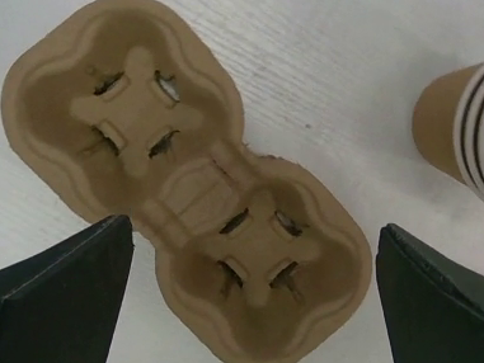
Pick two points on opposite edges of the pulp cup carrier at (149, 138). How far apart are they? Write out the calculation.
Actual size ~ 21.3 cm
Edges: (47, 35), (338, 328)
Size in the image = sqrt((338 - 47)**2 + (328 - 35)**2) = 413 px
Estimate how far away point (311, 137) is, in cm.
32.8
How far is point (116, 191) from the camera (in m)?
0.265
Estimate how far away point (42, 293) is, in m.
0.092
